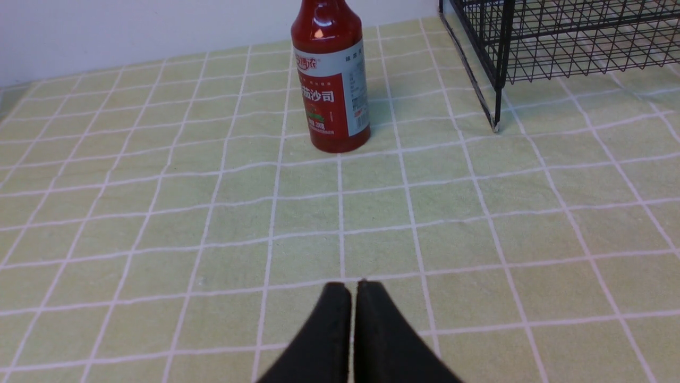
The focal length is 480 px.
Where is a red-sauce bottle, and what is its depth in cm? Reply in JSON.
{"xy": [326, 35], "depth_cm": 32.4}
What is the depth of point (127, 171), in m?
0.401
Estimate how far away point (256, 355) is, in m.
0.261
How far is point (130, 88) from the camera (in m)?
0.516
